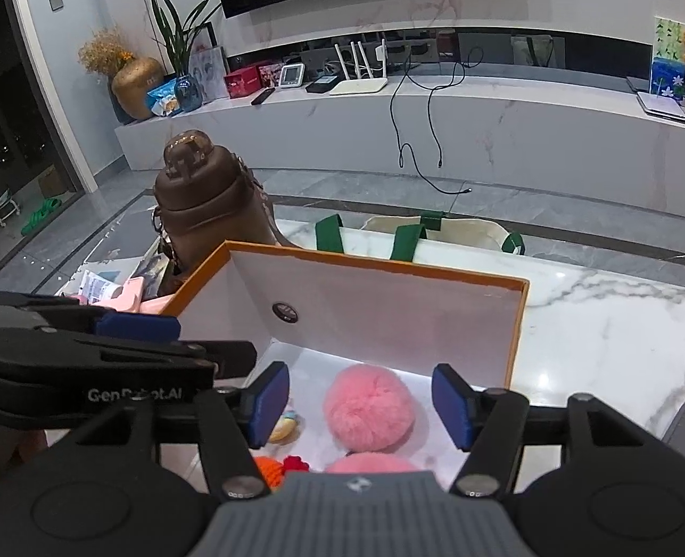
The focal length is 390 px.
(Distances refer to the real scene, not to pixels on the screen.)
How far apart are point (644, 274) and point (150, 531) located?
3.660ft

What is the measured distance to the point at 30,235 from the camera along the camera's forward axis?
6.549 feet

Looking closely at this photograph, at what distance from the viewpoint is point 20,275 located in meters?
1.658

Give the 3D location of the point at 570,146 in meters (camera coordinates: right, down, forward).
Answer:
(0.681, -0.399, 1.008)

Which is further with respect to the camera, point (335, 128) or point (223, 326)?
point (335, 128)

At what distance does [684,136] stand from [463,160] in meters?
0.743

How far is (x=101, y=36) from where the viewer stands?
166.2cm

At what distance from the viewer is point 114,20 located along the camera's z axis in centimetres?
171.2

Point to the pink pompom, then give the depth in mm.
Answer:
(370, 408), 239 mm

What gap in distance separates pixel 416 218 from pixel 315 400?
363 millimetres

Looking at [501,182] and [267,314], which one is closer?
[267,314]

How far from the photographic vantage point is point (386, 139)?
130.9 centimetres

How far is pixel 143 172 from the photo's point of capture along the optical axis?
2123 mm

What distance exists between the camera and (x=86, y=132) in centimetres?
199.5

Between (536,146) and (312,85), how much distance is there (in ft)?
2.768

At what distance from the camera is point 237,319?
31.3 centimetres

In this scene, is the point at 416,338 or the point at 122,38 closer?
the point at 416,338

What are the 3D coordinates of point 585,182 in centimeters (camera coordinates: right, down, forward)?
(75.6, -30.1, 105.3)
